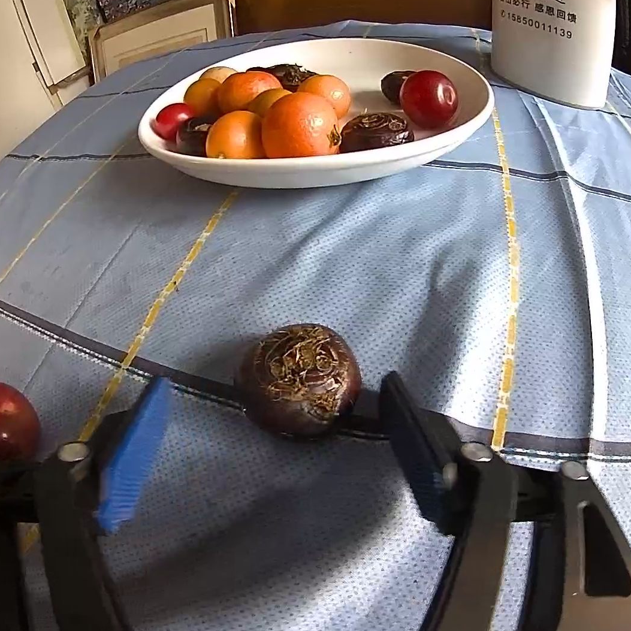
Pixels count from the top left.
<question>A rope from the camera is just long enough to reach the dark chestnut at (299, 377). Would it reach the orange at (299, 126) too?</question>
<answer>no</answer>
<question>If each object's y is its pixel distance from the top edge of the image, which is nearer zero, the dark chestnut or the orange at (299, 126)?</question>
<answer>the orange</answer>
